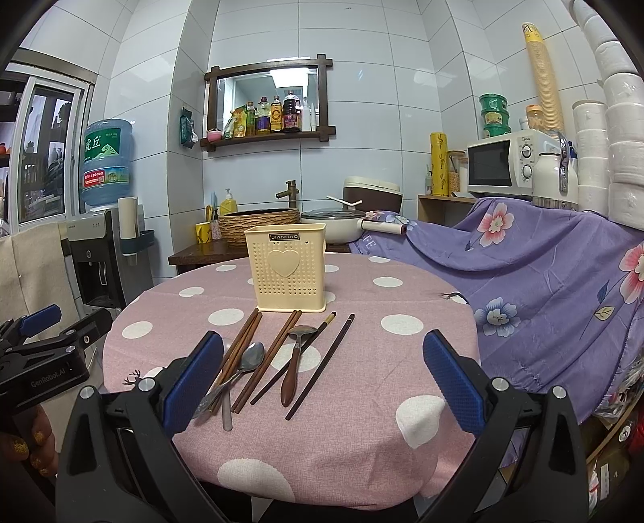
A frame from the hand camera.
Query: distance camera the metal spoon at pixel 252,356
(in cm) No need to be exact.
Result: 31 cm
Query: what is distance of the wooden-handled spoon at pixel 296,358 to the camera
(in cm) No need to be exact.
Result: 30 cm
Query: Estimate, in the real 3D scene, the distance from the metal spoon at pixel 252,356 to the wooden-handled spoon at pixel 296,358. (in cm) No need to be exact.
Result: 6 cm
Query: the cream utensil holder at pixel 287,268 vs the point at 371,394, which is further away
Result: The cream utensil holder at pixel 287,268
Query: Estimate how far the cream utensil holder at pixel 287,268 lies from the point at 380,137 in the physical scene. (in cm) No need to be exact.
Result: 120 cm
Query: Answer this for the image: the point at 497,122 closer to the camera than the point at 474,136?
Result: Yes
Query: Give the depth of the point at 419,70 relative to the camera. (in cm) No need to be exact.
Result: 117 cm
